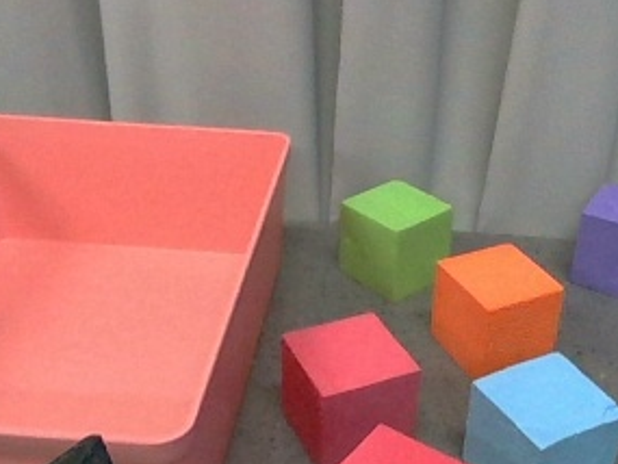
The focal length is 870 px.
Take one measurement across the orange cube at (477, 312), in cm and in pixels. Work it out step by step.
Real size: about 9.4 cm
Edge pixels: (431, 328), (561, 285)
Apparent size = sqrt((561 - 431)^2 + (328 - 285)^2) = 137 px
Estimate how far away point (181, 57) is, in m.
0.673
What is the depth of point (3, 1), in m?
0.645
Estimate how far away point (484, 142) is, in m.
0.705
